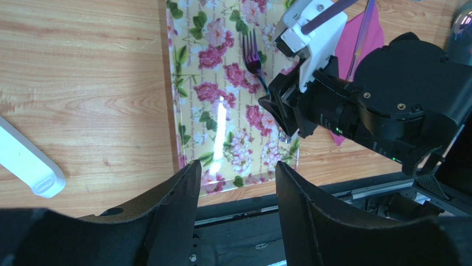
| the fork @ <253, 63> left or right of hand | Right |
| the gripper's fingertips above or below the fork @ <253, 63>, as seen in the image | Below |
